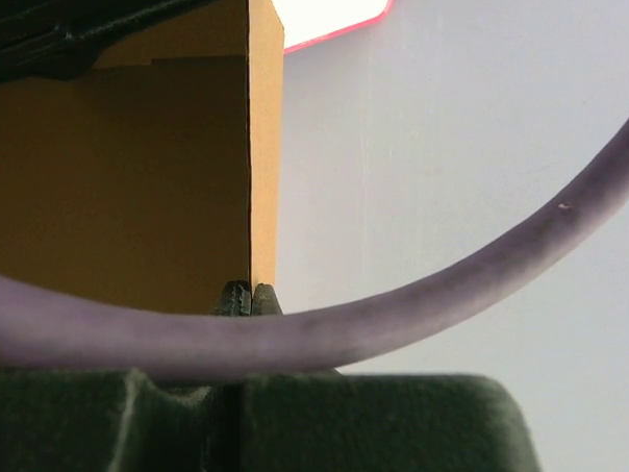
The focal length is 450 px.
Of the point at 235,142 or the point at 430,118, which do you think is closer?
the point at 235,142

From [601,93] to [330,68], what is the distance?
298 millimetres

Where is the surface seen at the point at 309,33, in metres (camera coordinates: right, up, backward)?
(-0.006, 0.228, -0.508)

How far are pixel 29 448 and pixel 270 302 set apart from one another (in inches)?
3.63

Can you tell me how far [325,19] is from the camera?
20.06 inches

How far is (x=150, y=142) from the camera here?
19.2 centimetres

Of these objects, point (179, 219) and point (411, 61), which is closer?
point (179, 219)

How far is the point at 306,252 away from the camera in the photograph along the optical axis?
58.9cm

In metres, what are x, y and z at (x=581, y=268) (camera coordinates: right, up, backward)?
(0.294, -0.036, -0.529)

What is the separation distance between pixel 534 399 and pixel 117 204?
53.2cm

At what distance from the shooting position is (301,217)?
1.925 feet

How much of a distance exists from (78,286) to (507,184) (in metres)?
0.482

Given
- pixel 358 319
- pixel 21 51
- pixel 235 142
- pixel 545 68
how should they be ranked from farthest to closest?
pixel 545 68 → pixel 235 142 → pixel 21 51 → pixel 358 319

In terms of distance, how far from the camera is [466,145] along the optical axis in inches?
21.57

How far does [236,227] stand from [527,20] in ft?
1.623

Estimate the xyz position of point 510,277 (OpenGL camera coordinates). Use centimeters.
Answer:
(3.0, -0.6, -7.2)

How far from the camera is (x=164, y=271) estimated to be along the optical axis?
0.193 meters

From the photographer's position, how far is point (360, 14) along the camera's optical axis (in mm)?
532

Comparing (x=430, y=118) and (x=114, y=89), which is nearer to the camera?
(x=114, y=89)

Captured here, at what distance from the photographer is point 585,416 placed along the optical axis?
1.767 ft

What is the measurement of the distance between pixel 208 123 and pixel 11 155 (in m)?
0.097

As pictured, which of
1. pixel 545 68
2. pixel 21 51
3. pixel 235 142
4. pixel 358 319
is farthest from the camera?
pixel 545 68

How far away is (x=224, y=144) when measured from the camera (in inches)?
7.39
